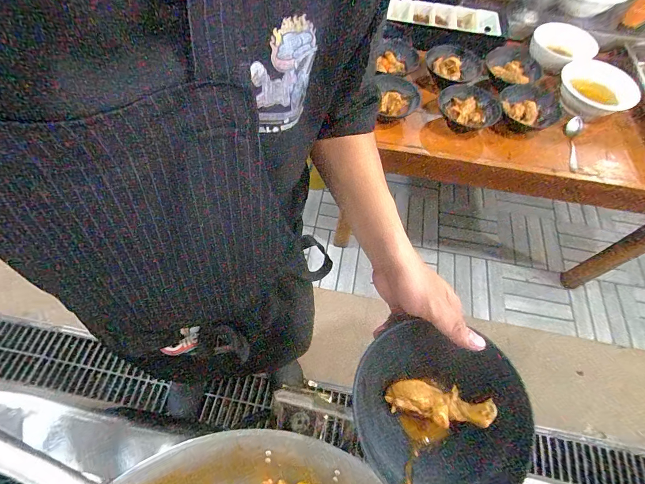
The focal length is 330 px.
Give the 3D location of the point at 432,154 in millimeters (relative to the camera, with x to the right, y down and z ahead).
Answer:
(315, -249, 934)

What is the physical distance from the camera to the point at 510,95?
1042 millimetres

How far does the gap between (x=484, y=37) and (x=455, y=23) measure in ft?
0.398

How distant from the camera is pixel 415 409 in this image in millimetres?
345

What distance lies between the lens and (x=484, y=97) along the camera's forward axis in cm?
103.6

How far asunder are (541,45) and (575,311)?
46.24 inches

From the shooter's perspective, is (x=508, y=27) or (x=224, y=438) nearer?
(x=224, y=438)

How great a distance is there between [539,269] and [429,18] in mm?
1234

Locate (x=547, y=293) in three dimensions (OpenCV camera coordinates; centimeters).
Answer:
(107.2, 24.6, 156.0)

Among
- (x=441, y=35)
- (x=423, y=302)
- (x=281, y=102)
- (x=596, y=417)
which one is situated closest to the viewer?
(x=281, y=102)

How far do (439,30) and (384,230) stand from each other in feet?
3.703

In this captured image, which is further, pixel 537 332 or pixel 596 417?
pixel 537 332

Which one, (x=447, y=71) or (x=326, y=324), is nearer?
(x=447, y=71)

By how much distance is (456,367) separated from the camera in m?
0.342

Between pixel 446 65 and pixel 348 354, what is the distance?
1.134 meters

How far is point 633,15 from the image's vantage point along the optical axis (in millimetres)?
1386

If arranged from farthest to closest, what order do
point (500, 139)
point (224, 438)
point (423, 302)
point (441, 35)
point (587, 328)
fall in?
point (587, 328)
point (441, 35)
point (500, 139)
point (224, 438)
point (423, 302)

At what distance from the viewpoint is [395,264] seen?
358 millimetres

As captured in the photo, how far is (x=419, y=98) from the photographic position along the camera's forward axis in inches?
39.55

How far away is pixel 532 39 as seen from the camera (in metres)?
1.232

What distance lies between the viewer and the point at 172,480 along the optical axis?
42.0 centimetres

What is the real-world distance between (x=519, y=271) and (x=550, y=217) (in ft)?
1.192

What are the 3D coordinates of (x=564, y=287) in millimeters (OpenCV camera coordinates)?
(1132, 214, 1530)
